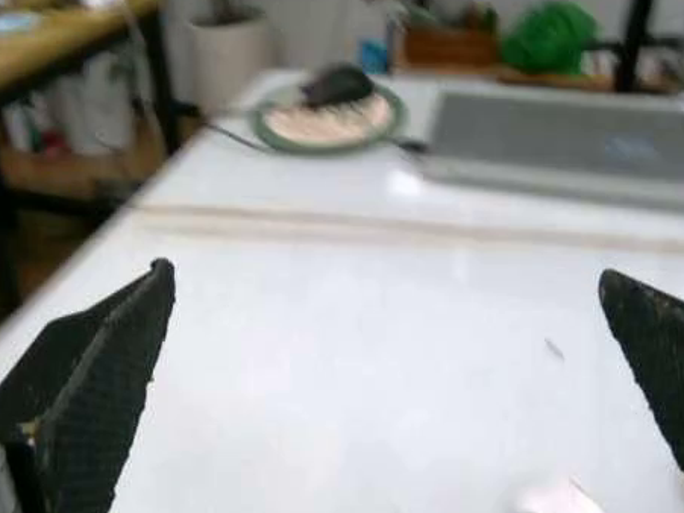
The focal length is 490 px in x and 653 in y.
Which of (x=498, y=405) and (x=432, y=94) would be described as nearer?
(x=498, y=405)

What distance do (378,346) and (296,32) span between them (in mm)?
2260

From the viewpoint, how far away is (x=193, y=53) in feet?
7.262

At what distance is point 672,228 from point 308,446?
1.262 feet

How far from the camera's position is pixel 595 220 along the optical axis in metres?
0.483

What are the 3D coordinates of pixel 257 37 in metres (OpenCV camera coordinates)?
(-0.379, -0.733, 2.200)

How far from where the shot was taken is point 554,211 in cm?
49.8

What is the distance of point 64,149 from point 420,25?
74.64 inches

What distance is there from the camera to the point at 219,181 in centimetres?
57.4

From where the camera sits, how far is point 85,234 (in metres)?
1.999

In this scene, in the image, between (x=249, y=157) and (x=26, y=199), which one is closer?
(x=249, y=157)

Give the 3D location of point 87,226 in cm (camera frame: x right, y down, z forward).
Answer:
(-105.5, -9.2, 201.2)

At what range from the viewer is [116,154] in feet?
8.228

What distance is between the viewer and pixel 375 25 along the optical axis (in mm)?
2313

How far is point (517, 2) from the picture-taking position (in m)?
2.171

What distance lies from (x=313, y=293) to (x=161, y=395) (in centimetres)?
13.9

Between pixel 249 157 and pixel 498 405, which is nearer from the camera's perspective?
pixel 498 405
